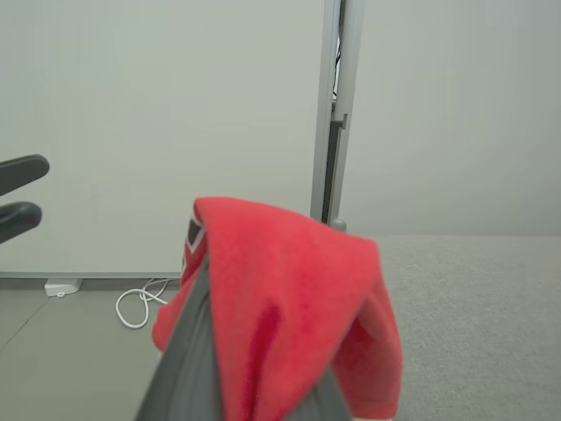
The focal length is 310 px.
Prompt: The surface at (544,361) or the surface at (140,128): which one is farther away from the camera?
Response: surface at (140,128)

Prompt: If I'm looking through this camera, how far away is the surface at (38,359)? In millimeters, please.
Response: 630

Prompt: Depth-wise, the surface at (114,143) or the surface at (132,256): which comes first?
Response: surface at (114,143)

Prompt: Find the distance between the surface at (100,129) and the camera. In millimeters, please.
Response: 651

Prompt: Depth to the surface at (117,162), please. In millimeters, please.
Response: 687

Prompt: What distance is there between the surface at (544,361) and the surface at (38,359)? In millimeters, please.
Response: 889

